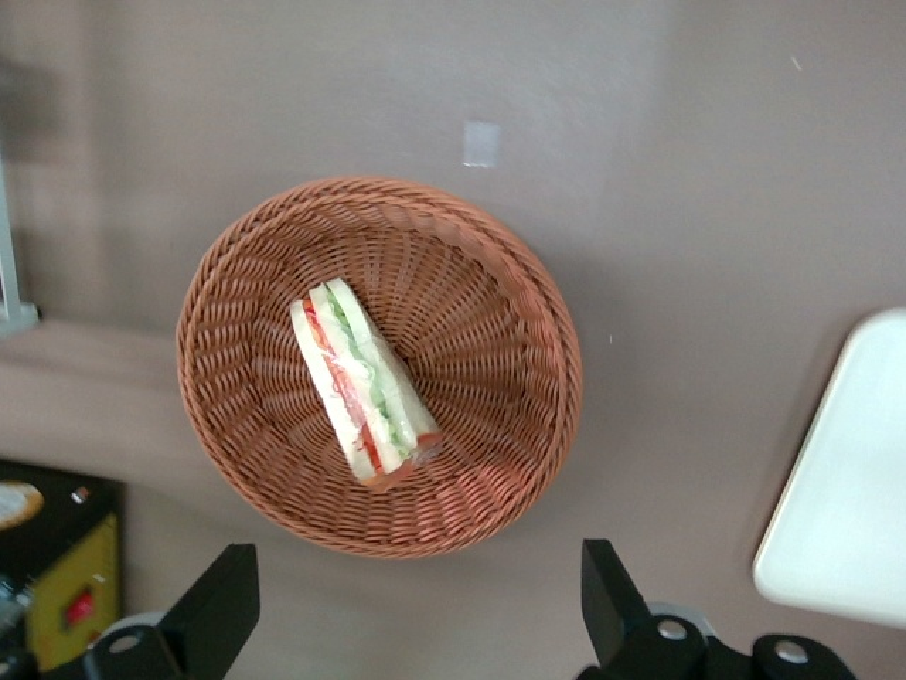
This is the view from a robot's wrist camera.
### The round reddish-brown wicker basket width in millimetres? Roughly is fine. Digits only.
292

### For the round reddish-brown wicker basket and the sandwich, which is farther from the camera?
round reddish-brown wicker basket

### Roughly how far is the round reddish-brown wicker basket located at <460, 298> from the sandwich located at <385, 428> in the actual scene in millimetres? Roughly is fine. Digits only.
128

